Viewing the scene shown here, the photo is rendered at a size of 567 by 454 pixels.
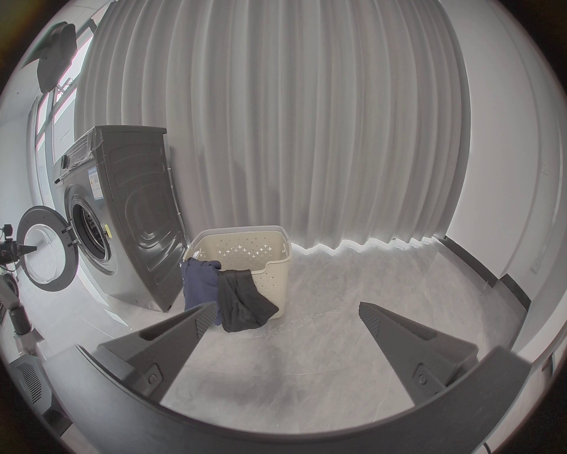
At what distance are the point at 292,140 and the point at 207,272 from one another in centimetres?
75.2

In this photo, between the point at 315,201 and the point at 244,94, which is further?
the point at 315,201

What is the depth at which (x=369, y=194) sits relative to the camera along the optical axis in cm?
93.5

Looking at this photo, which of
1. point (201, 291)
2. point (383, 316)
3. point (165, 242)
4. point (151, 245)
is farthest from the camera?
point (165, 242)

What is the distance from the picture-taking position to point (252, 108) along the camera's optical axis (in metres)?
0.66

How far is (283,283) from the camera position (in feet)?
1.71

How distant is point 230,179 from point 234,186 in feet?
0.17

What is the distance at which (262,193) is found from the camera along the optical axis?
35.63 inches

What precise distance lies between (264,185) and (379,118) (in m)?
0.81

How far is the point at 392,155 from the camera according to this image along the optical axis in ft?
2.70

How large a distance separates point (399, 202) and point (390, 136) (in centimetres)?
45.7

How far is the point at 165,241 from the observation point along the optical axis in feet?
2.08

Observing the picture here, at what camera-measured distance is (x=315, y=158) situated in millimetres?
798

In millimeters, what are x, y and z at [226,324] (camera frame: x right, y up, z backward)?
(-225, -376, -506)

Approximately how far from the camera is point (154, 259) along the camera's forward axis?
549 millimetres

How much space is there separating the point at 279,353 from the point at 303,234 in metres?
0.72

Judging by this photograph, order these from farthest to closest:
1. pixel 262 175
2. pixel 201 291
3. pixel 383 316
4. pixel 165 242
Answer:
pixel 262 175 > pixel 165 242 > pixel 201 291 > pixel 383 316

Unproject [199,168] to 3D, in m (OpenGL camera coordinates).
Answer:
(-0.522, 0.354, -0.834)

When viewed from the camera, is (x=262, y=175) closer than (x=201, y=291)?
No

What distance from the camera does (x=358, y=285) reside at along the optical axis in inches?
31.00

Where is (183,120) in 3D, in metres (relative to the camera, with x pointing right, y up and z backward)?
(-0.580, 0.606, -0.669)

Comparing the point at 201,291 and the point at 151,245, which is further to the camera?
the point at 151,245

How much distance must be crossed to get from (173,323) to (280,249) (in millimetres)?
642
